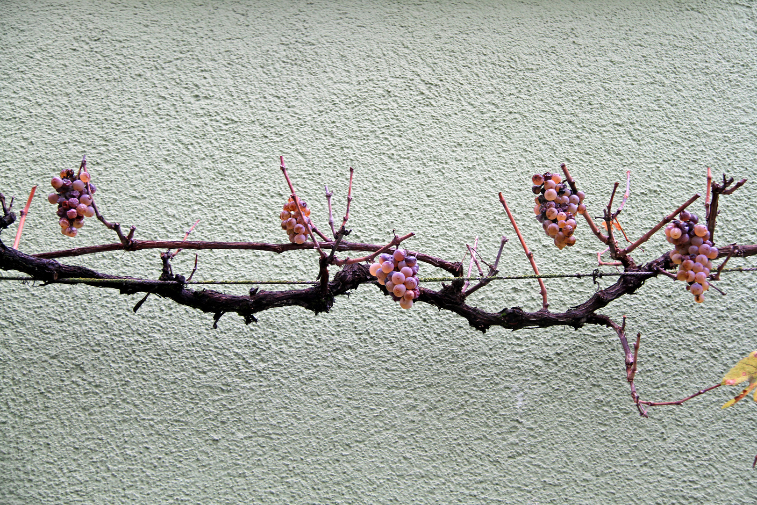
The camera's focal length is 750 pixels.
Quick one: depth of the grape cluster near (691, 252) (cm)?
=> It's 93.6 cm away.
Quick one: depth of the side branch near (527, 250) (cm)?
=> It's 105.6 cm away.
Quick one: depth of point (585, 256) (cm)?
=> It's 128.2 cm away.
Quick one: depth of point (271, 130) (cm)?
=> It's 139.5 cm away.
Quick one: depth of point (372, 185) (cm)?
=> It's 134.5 cm away.
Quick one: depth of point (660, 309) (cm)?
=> It's 122.0 cm away.
